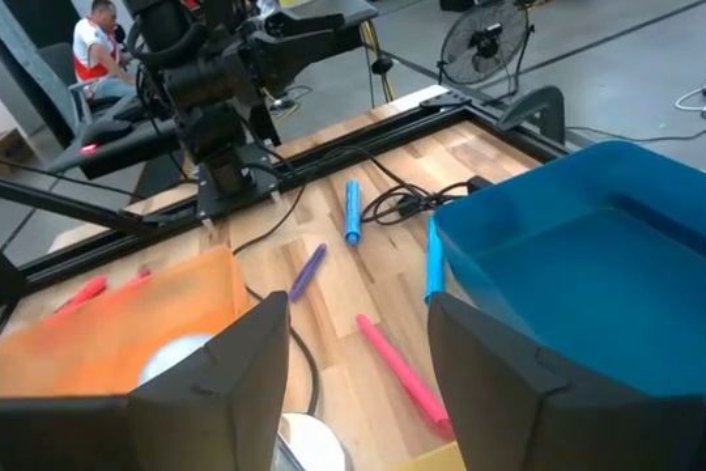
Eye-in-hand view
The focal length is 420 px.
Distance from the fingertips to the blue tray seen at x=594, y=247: 35 cm.
